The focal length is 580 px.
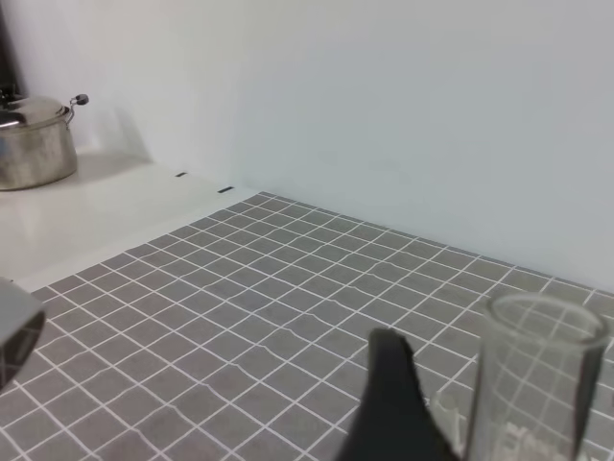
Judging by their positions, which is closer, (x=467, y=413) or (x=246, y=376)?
(x=467, y=413)

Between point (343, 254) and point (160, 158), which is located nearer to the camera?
point (343, 254)

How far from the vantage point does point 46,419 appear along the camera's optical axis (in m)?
0.523

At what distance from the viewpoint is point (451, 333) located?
0.611m

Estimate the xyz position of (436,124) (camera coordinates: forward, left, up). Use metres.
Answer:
(0.736, -0.175, 0.154)

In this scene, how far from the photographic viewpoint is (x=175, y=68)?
1.040m

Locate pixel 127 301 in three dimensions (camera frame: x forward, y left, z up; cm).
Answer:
(70.8, 20.5, -6.5)

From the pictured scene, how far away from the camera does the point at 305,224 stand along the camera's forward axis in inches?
34.64

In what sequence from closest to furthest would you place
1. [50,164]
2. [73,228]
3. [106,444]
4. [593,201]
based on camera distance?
[106,444] < [593,201] < [73,228] < [50,164]

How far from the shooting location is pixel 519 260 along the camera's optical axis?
2.400 feet

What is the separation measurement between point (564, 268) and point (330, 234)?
12.09 inches

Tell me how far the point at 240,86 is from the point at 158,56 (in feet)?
0.692

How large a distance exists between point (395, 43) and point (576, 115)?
23.3cm

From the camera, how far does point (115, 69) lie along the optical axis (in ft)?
3.832

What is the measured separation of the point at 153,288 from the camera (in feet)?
2.403

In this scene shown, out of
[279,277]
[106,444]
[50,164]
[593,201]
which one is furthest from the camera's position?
[50,164]

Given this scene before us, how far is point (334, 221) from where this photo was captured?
88.1cm

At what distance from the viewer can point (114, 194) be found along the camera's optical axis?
41.21 inches

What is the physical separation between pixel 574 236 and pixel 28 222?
31.50 inches

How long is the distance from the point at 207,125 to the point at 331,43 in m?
0.327

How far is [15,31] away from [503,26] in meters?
1.189

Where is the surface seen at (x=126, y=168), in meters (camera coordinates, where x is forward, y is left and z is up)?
(1.178, 0.343, 0.158)

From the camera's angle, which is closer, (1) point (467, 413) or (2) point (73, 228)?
(1) point (467, 413)
